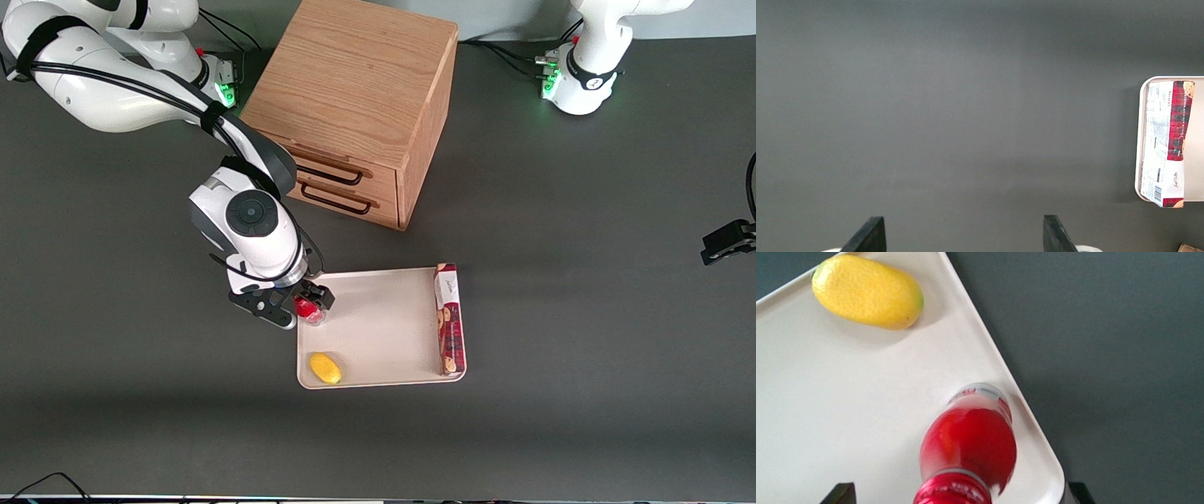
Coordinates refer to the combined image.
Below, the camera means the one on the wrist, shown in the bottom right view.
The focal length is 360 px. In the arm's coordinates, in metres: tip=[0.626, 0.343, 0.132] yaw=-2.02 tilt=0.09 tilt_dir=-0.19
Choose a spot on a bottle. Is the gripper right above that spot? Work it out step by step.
Bottle: at (967, 496)
Spot straight below the gripper: (957, 489)
Offset right in the picture ≈ 0.007 m
Offset up in the picture ≈ 0.009 m
Picture right, in the arm's axes = (cos(yaw), sin(yaw)) = (cos(-2.02), sin(-2.02)) = (-0.434, -0.901)
Picture up, in the arm's axes = (-sin(yaw), cos(yaw)) = (0.901, -0.434)
Move = offset right * picture right + offset up * picture up = 0.007 * (-0.434, -0.901) + 0.009 * (0.901, -0.434) = (0.005, -0.010) m
New position = tip + move = (0.626, 0.343) + (0.005, -0.010) = (0.631, 0.333) m
Distance to move = sqrt(0.005^2 + (-0.010)^2) = 0.011 m
Lined up (within 0.02 m)? 0.011 < 0.02, so yes
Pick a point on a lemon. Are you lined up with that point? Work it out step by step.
Lemon: at (867, 291)
Spot straight below the gripper: (957, 489)
Offset right in the picture ≈ -0.070 m
Offset up in the picture ≈ 0.104 m
Picture right, in the arm's axes = (cos(yaw), sin(yaw)) = (cos(-2.02), sin(-2.02)) = (-0.434, -0.901)
Picture up, in the arm's axes = (-sin(yaw), cos(yaw)) = (0.901, -0.434)
Move = offset right * picture right + offset up * picture up = -0.070 * (-0.434, -0.901) + 0.104 * (0.901, -0.434) = (0.124, 0.018) m
New position = tip + move = (0.626, 0.343) + (0.124, 0.018) = (0.750, 0.361) m
Distance to move = sqrt(0.124^2 + 0.018^2) = 0.125 m
Lined up (within 0.02 m)? 0.125 >= 0.02, so no
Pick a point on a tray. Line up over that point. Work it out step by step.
Tray: at (792, 413)
Spot straight below the gripper: (957, 489)
Offset right in the picture ≈ -0.153 m
Offset up in the picture ≈ 0.012 m
Picture right, in the arm's axes = (cos(yaw), sin(yaw)) = (cos(-2.02), sin(-2.02)) = (-0.434, -0.901)
Picture up, in the arm's axes = (-sin(yaw), cos(yaw)) = (0.901, -0.434)
Move = offset right * picture right + offset up * picture up = -0.153 * (-0.434, -0.901) + 0.012 * (0.901, -0.434) = (0.077, 0.133) m
New position = tip + move = (0.626, 0.343) + (0.077, 0.133) = (0.703, 0.476) m
Distance to move = sqrt(0.077^2 + 0.133^2) = 0.154 m
Lined up to begin with (within 0.02 m)? 0.154 >= 0.02, so no
